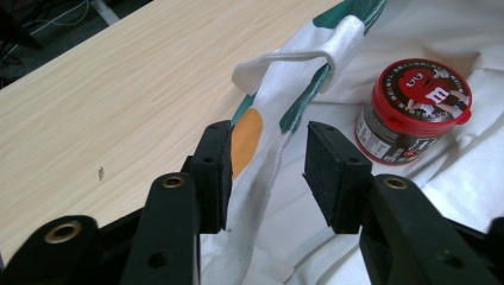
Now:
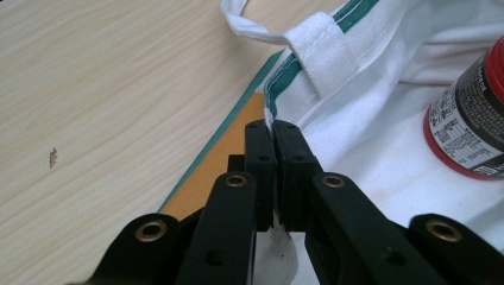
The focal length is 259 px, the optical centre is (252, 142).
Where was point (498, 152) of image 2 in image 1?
[389, 146]
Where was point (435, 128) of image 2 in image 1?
[359, 134]
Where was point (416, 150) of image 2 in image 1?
hidden
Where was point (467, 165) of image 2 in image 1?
[379, 156]
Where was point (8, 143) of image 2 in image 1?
[68, 165]
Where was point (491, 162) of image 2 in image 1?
[389, 153]
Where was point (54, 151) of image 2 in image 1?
[101, 169]
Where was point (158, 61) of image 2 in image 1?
[170, 99]
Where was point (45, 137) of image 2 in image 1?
[94, 159]
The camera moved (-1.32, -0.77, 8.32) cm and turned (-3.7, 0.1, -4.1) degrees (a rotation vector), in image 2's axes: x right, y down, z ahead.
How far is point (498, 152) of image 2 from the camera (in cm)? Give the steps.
Match in image 1: (389, 146)
Lens distortion: small
With the camera's turn undone = (389, 146) rotated by (3.7, -0.1, 4.1) degrees = (388, 139)
Disparity in x = 388 − 498 = -110 px
Pixels from centre = 388 − 252 = 136 px
Depth = (focal length × move right − pixels from centre × move ahead) / disparity = (259 × (-1.32) − 136 × 8.32) / (-110) = (-341.88 − 1131.52) / (-110) = -1473.4 / (-110) = 13.4 cm
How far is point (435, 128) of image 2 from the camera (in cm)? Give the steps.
Match in image 1: (359, 134)
Lens distortion: small
With the camera's turn undone = (359, 134) rotated by (3.7, -0.1, 4.1) degrees = (360, 125)
Disparity in x = 360 − 435 = -75 px
Pixels from centre = 360 − 252 = 108 px
Depth = (focal length × move right − pixels from centre × move ahead) / disparity = (259 × (-1.32) − 108 × 8.32) / (-75) = (-341.88 − 898.56) / (-75) = -1240.44 / (-75) = 16.5 cm
